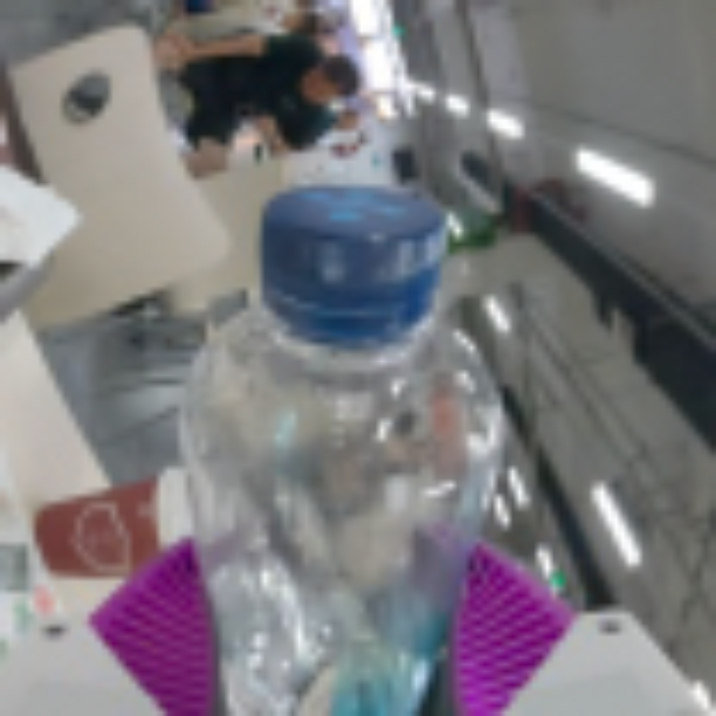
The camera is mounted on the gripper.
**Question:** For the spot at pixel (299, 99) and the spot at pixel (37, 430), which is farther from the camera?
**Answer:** the spot at pixel (299, 99)

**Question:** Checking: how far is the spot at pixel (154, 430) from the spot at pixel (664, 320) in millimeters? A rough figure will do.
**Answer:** 3624 millimeters

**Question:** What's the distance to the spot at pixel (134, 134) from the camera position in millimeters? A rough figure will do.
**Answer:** 619 millimeters

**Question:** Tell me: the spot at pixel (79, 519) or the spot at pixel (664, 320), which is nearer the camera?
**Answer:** the spot at pixel (79, 519)

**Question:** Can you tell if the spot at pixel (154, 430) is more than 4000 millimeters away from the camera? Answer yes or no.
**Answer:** no

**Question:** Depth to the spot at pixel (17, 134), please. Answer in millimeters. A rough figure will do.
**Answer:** 465 millimeters

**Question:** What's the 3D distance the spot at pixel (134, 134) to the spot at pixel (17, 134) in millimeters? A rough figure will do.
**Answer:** 173 millimeters

